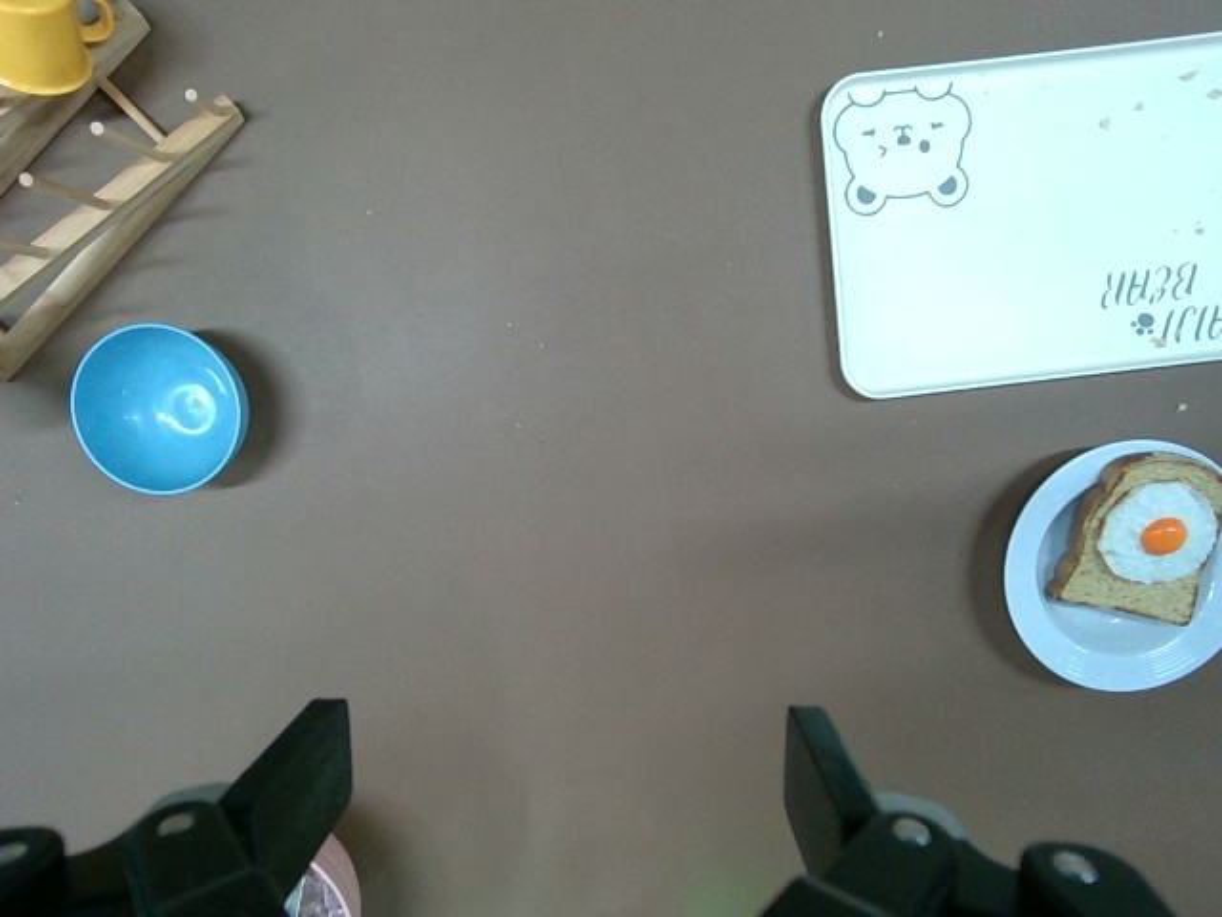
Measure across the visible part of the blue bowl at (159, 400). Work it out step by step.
Actual span ≈ 13.6 cm
Opposite edges: (120, 483), (194, 336)
Apparent span = √((194 - 120)² + (483 - 336)²) = 165 px
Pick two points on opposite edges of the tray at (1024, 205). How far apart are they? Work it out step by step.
Actual span ≈ 26.7 cm
Opposite edges: (1015, 58), (1051, 376)
Apparent span = √((1051 - 1015)² + (376 - 58)²) = 320 px
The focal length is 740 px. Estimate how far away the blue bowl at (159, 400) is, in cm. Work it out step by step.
Depth = focal length × actual span / apparent span = 740 × 13.6 / 165 = 61.0 cm
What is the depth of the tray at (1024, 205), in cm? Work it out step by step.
Depth = focal length × actual span / apparent span = 740 × 26.7 / 320 = 61.7 cm
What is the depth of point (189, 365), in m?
0.61
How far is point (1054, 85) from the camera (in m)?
0.61
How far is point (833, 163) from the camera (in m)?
0.62
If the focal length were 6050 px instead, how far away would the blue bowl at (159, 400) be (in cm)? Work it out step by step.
Depth = focal length × actual span / apparent span = 6050 × 13.6 / 165 = 498.7 cm
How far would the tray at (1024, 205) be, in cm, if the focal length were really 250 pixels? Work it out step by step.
Depth = focal length × actual span / apparent span = 250 × 26.7 / 320 = 20.9 cm
